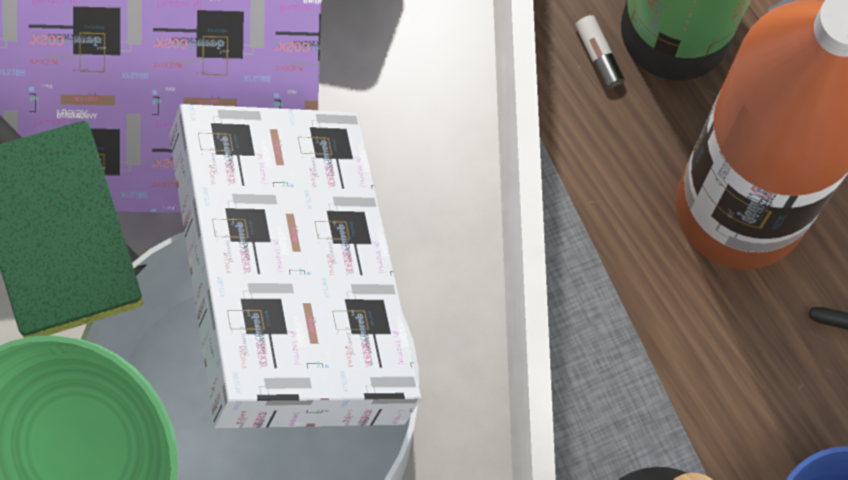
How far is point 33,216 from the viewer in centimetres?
108.1

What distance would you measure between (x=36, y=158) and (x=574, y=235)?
1.180ft

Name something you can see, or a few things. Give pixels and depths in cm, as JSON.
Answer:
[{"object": "battery", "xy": [600, 52], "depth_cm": 126.8}, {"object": "sponge", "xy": [61, 234], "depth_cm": 108.1}]

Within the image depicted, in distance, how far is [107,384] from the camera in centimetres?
106.1

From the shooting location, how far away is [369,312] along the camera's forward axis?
3.469ft

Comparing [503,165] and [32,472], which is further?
[503,165]

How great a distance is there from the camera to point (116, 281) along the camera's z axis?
3.540ft

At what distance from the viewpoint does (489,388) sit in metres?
1.212

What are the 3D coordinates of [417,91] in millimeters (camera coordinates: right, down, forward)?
(-4, -99, 1270)

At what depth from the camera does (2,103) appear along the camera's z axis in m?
1.156

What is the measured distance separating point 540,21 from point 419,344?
24.0cm

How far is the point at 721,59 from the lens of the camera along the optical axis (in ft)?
4.181

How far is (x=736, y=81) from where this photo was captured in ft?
3.381

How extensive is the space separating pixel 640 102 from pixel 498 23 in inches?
4.50

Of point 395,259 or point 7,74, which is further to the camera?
point 395,259

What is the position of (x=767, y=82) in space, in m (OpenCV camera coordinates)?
(0.182, -0.083, 1.008)

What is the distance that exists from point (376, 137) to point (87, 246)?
251mm
